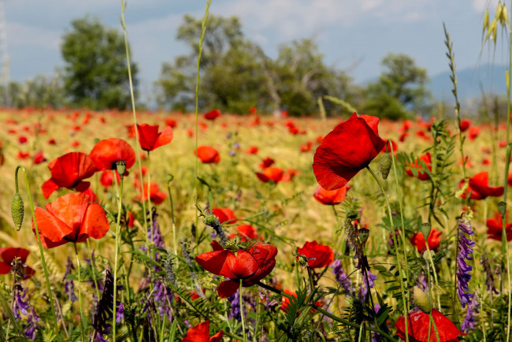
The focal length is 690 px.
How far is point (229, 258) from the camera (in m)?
0.521
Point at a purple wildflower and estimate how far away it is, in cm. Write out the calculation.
Pixel: (461, 261)
Opposite edges: (463, 306), (465, 220)
Size in pixels = sqrt((465 - 463)**2 + (306 - 220)**2) = 86 px
Real size ~ 8.0 cm
Distance from the camera = focal length * real size / size in pixels = 690 * 8.0 / 86 = 64.2 cm
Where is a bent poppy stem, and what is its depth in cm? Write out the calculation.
Pixel: (39, 244)
Opposite edges: (19, 165), (61, 339)
Size in pixels = sqrt((61 - 19)**2 + (339 - 165)**2) = 179 px
Real size ~ 13.9 cm
Distance from the camera = focal length * real size / size in pixels = 690 * 13.9 / 179 = 53.6 cm
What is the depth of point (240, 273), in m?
0.524
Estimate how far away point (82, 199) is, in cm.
60.5
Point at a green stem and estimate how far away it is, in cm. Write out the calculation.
Pixel: (396, 248)
Opposite edges: (368, 166), (407, 341)
Size in pixels = sqrt((407 - 368)**2 + (341 - 166)**2) = 179 px
Real size ~ 13.5 cm
Distance from the camera = focal length * real size / size in pixels = 690 * 13.5 / 179 = 52.0 cm
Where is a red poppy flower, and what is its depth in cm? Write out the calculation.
Pixel: (239, 265)
Opposite edges: (203, 268), (275, 261)
Size in pixels = sqrt((275 - 203)**2 + (268 - 261)**2) = 72 px
Real size ~ 5.4 cm
Distance from the camera = focal length * real size / size in pixels = 690 * 5.4 / 72 = 51.8 cm
